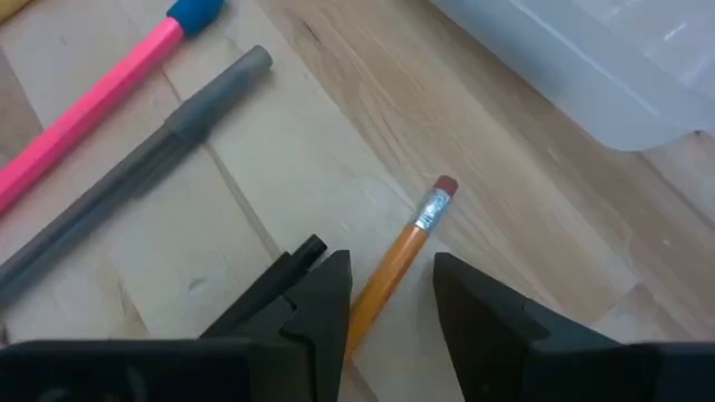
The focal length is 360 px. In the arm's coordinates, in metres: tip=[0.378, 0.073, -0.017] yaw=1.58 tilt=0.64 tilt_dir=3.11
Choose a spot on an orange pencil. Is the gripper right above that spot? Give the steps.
Orange pencil: pixel (404, 256)
Spot straight below the gripper: (393, 265)
Gap right in the image ≈ 0.003 m
Gap up in the image ≈ 0.003 m
Image right, in the arm's axes = (cos(yaw), sin(yaw)) = (cos(1.58), sin(1.58)) = (-0.009, 1.000)
Image up, in the arm's axes = (-sin(yaw), cos(yaw)) = (-1.000, -0.009)
Move = gap right × image right + gap up × image up = 0.003 × (-0.009, 1.000) + 0.003 × (-1.000, -0.009) = (-0.003, 0.003) m
Target = tip + move = (0.378, 0.073) + (-0.003, 0.003) = (0.375, 0.076) m
Length of the move = √((-0.003)² + 0.003²) = 0.004 m
Lined up (within 0.02 m)? 0.004 < 0.02, so yes
